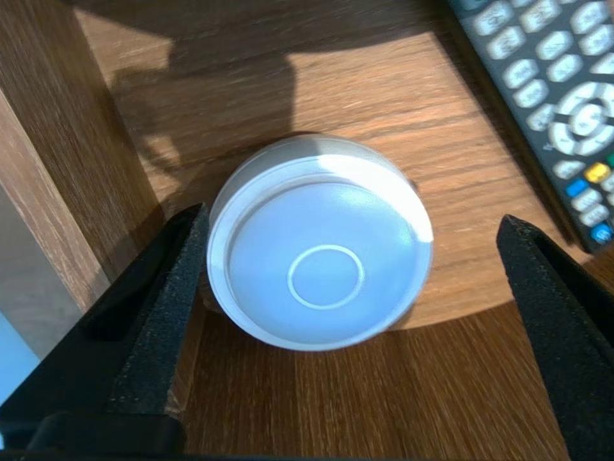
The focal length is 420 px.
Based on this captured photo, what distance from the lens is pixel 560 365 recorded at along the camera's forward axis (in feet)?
0.277

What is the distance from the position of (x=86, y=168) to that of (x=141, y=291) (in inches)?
2.36

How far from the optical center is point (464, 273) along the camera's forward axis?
210mm

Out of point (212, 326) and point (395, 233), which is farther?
point (212, 326)

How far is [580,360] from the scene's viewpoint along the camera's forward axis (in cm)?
7.7

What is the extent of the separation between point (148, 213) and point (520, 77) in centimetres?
15.3

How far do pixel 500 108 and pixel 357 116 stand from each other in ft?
0.190

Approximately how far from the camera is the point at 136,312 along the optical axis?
0.281 ft

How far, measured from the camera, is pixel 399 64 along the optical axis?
0.165 meters

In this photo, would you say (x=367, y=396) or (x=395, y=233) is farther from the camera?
(x=367, y=396)

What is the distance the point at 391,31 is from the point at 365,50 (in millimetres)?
12

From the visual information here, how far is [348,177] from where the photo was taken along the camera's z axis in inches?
5.05

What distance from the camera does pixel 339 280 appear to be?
0.139 metres

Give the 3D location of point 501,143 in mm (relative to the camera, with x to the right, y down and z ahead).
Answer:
(88, -39, 184)

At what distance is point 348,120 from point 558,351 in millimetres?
119

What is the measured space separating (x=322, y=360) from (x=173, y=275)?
0.408 feet

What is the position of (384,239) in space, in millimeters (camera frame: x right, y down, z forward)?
(25, 3, 135)

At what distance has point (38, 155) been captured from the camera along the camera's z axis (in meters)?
0.107

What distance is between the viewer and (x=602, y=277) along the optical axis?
203 mm

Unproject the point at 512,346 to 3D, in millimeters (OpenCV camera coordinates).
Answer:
(101, 57, 197)

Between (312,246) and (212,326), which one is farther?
(212,326)
